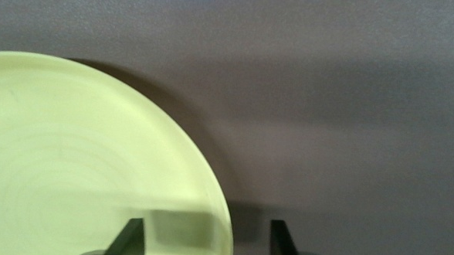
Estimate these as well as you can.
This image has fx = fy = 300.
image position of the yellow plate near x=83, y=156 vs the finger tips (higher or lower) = higher
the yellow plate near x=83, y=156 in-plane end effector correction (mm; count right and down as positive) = -63, -45
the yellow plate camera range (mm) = 149
